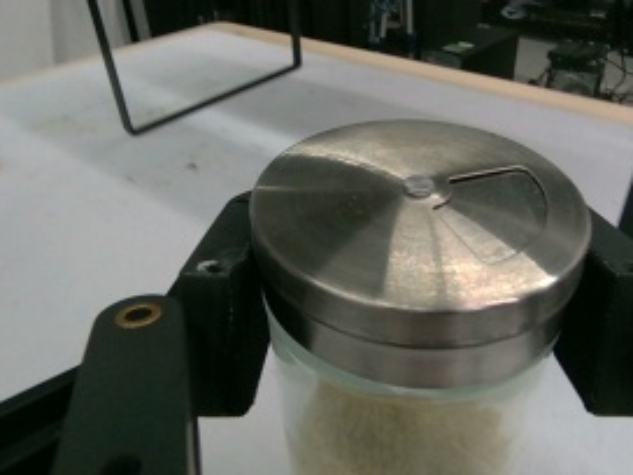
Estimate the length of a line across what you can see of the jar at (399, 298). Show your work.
Physical size ~ 4.3 cm
Endpoints: (266, 298), (569, 298)
Size in the image = 569 - 266 = 303 px
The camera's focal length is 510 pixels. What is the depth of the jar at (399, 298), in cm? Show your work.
Distance = focal length * physical size / size in the image = 510 * 4.3 / 303 = 7.2 cm
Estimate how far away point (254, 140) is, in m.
0.393
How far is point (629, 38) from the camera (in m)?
2.523
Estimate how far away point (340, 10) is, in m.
2.098
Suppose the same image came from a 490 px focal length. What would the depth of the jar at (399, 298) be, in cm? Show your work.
Distance = focal length * physical size / size in the image = 490 * 4.3 / 303 = 7.0 cm
